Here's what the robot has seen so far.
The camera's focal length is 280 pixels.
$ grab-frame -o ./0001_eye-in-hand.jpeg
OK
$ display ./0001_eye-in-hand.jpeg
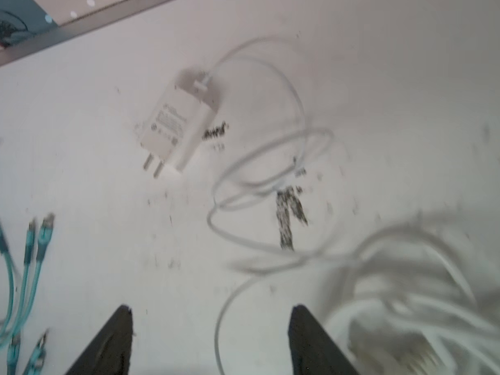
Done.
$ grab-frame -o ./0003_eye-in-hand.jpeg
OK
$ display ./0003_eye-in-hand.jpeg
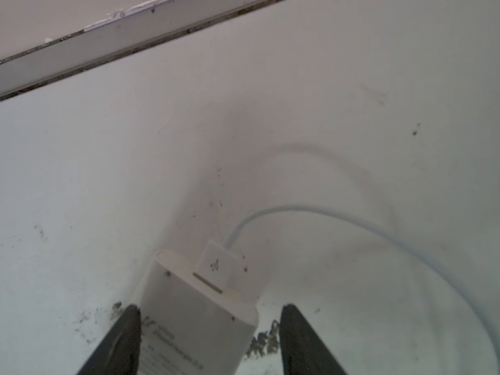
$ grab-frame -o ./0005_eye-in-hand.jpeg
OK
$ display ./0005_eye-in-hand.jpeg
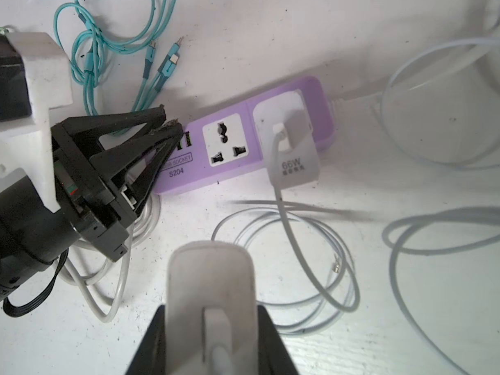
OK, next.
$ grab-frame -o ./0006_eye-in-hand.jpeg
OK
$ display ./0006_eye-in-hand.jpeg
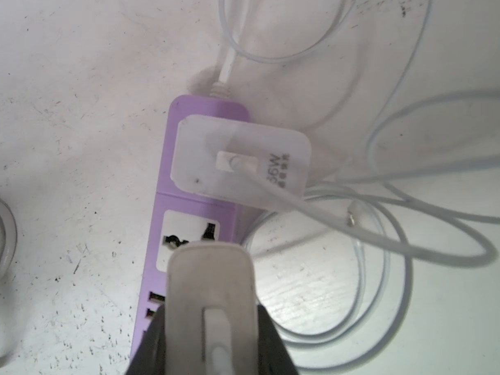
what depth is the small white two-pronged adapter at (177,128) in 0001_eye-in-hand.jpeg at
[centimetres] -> 22.2
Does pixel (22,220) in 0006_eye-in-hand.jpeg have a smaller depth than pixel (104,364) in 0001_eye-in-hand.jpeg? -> Nope.
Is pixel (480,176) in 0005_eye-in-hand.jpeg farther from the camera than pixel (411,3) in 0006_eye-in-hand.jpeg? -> Yep.
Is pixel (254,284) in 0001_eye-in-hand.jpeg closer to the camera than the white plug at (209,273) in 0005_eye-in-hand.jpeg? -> Nope.
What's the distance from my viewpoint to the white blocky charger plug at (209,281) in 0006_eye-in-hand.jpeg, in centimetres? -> 8.1
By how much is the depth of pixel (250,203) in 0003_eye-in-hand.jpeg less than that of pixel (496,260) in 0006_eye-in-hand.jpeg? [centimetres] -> 4.9
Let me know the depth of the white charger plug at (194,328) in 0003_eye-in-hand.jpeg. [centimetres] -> 10.1
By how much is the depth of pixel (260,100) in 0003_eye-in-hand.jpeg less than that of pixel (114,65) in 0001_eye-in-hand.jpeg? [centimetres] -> 13.0
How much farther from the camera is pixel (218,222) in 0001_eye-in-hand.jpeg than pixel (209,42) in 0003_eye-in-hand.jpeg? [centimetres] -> 10.2
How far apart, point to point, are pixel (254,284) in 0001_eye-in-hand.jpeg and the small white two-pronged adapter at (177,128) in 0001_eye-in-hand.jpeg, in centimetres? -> 13.4
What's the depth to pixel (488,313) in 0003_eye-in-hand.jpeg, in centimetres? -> 12.4
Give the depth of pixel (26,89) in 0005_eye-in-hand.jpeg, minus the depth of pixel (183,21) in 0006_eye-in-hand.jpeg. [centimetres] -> -6.7
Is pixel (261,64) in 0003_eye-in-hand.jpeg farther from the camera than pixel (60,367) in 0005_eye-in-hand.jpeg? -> Nope.
